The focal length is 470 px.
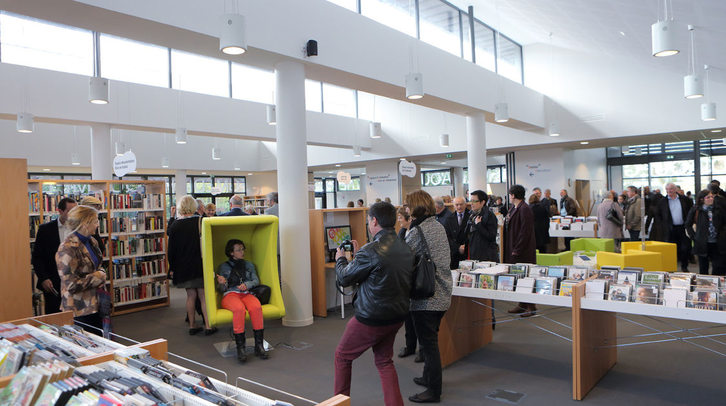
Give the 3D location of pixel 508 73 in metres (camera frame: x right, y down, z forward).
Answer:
(4.01, -3.56, 12.81)

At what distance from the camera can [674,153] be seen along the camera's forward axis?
17.6 m

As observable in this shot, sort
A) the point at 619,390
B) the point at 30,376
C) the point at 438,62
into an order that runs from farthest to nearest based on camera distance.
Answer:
the point at 438,62 > the point at 619,390 > the point at 30,376

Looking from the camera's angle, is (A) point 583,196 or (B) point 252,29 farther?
(A) point 583,196

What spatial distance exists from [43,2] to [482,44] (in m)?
9.60

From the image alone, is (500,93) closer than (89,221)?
No

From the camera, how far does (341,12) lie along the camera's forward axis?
6.91m

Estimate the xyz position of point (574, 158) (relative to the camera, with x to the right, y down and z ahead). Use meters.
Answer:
(6.84, -1.45, 15.08)

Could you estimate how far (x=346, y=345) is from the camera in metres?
2.97

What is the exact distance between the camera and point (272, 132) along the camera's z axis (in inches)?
512

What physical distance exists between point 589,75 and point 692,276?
10.3 meters

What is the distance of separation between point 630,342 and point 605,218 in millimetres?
5495

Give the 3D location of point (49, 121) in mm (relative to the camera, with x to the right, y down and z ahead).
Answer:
(-6190, -1611, 9203)

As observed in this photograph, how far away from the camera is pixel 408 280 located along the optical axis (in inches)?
118

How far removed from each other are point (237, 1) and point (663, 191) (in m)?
18.9

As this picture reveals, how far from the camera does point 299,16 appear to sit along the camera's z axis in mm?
6180

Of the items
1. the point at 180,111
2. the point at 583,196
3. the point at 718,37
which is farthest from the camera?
the point at 583,196

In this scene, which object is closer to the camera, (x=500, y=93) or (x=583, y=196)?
(x=500, y=93)

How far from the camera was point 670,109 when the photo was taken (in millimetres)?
11344

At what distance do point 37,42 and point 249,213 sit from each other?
5526 mm

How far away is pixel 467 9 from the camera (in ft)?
35.8

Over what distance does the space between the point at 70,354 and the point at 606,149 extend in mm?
19992

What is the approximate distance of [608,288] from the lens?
11.4 feet
